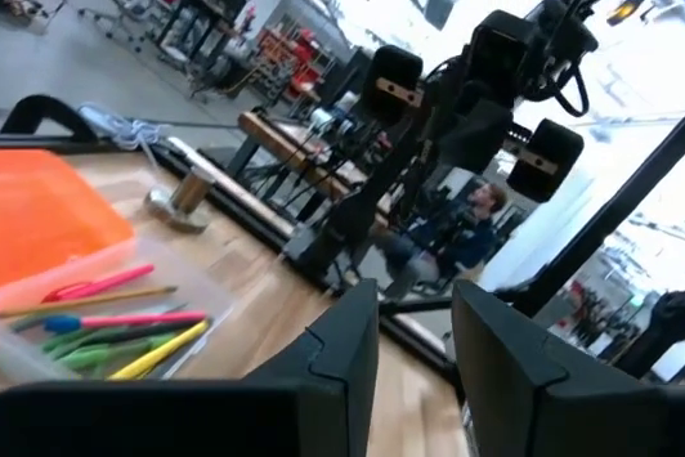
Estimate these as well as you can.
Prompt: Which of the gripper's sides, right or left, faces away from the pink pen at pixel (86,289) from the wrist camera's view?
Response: right

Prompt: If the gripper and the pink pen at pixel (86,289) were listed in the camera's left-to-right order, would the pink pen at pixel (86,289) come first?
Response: yes

